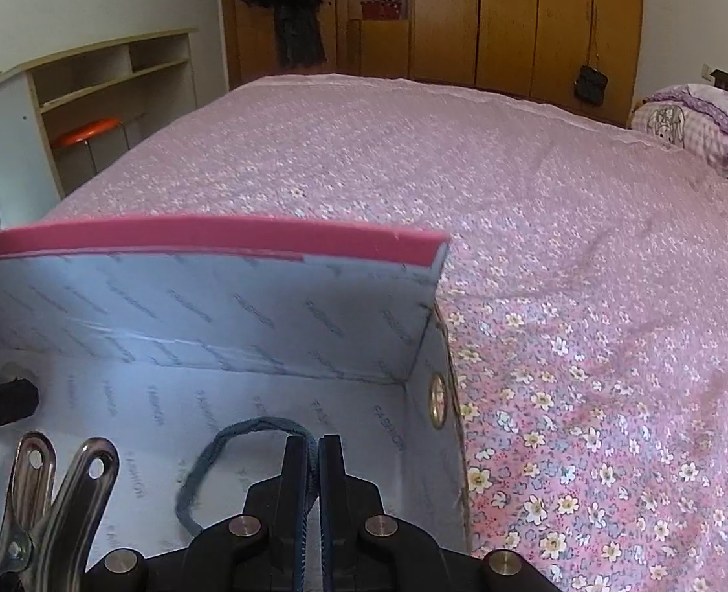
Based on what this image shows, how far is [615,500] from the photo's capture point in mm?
141

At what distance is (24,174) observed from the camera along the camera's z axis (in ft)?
2.995

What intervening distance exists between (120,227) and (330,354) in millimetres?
99

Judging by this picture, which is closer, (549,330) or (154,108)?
(549,330)

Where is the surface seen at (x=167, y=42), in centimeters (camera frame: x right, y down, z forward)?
(-87.4, -125.4, 145.5)

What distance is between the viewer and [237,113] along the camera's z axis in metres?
0.668

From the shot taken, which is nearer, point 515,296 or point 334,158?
point 515,296

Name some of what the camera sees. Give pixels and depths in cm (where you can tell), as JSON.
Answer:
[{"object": "orange stool", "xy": [90, 134], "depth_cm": 109.6}, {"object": "metal spring clip", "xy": [51, 532]}, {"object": "dark blue hair tie", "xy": [213, 467]}]

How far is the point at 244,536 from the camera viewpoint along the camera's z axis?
6.8cm

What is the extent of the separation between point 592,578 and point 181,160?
56.5 centimetres

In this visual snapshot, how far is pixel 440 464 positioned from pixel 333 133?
509 millimetres

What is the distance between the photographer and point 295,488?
0.291 feet

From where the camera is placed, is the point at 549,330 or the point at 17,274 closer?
the point at 17,274

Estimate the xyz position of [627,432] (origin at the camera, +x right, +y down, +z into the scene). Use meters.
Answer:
(0.143, 0.066, 0.169)

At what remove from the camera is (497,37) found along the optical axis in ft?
6.860

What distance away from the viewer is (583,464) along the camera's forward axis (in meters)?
0.152

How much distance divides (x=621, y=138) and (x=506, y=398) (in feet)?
3.659

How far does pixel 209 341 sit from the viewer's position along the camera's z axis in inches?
6.48
